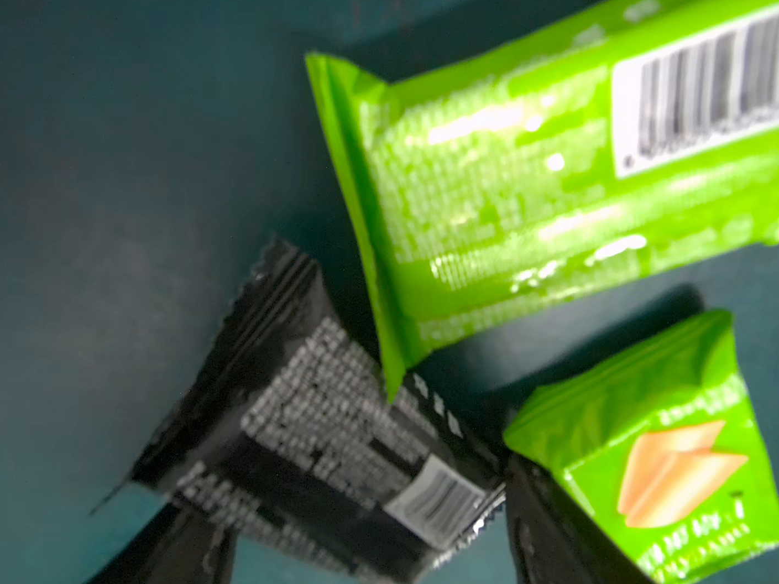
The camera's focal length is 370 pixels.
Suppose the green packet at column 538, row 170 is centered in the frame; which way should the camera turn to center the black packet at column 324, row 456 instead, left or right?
Left.
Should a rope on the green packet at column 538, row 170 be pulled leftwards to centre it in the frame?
Yes.
